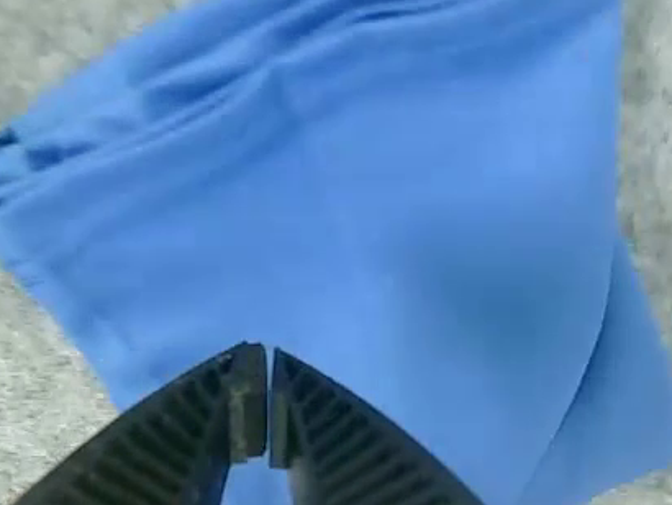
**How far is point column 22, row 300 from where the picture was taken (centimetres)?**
That's 20.6 centimetres.

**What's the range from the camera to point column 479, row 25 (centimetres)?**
About 17.3 centimetres from the camera.

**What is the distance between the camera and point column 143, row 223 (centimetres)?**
19.2 centimetres.

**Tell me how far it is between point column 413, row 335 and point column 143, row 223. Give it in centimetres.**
Close to 7.8 centimetres.

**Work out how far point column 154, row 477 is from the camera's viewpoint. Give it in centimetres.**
The depth is 9.6 centimetres.

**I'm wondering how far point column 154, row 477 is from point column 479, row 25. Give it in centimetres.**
They're about 12.6 centimetres apart.

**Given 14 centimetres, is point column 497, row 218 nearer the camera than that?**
no

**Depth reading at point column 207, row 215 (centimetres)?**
19.3 centimetres from the camera.

